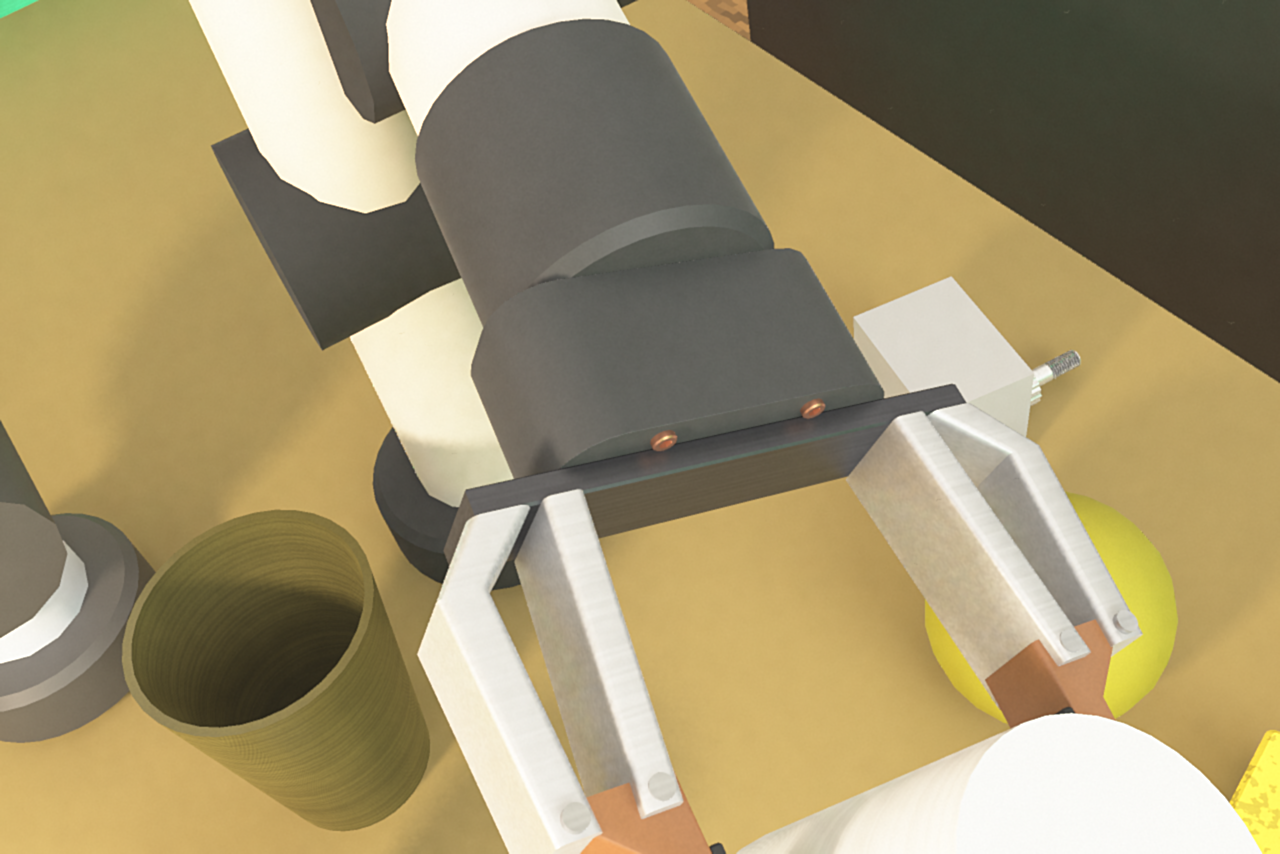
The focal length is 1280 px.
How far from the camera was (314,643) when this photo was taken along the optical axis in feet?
1.577

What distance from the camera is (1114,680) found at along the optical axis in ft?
1.335

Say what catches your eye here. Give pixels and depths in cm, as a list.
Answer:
- cup [266, 652]: 47.1 cm

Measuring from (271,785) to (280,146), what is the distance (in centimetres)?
20.9

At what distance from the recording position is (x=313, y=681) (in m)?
0.493

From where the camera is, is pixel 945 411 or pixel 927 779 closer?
pixel 927 779

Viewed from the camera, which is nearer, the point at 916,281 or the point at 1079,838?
the point at 1079,838

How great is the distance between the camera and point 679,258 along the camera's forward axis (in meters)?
0.257

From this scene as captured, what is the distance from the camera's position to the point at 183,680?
43.3cm

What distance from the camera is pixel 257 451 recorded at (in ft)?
1.962

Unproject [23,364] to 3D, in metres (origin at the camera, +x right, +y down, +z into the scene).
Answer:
(-0.319, -0.032, 0.661)

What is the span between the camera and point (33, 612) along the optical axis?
475 millimetres

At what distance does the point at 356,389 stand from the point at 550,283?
15.25 inches

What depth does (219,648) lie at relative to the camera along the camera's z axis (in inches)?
17.82

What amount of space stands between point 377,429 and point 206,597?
0.166 metres

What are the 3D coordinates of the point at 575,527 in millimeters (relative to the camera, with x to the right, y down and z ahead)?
(-11, 17, 222)

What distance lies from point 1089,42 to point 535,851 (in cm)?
90.0

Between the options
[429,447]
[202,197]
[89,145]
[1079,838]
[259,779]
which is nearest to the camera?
[1079,838]
